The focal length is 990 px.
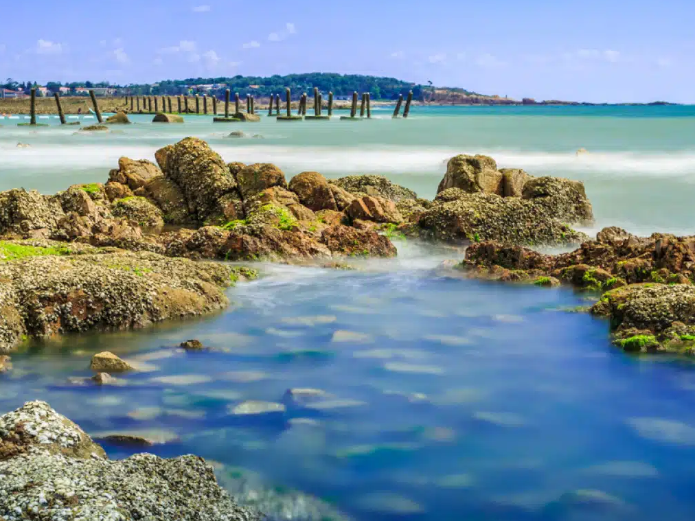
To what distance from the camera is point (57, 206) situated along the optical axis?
14.7 metres

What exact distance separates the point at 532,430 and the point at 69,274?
481cm

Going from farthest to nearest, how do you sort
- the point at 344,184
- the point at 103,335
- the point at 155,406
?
the point at 344,184, the point at 103,335, the point at 155,406

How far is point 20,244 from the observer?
11.4 m

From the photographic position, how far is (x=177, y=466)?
5.67 m

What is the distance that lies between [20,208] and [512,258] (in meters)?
6.73

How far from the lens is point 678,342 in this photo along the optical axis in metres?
9.46

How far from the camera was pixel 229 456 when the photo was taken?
6.44 meters

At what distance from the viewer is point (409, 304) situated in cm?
1133

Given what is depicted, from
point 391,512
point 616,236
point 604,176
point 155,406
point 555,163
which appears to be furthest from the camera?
point 555,163

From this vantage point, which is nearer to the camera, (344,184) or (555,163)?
(344,184)

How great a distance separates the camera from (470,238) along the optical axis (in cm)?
1517

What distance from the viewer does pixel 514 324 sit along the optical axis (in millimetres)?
10586

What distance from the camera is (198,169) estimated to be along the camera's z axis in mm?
16381

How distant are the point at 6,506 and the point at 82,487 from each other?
0.39m

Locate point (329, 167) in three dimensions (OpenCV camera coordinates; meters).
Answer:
(-0.62, -3.23, 34.31)

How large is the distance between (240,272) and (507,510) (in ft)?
22.9

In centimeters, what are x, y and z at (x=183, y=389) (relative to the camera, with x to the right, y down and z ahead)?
(-130, 102, 777)

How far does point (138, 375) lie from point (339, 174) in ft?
78.8

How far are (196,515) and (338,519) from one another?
0.82 metres

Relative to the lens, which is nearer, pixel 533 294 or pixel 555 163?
pixel 533 294

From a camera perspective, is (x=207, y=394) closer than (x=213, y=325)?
Yes

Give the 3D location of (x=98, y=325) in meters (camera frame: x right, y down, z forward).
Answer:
(-2.39, 0.63, 9.42)
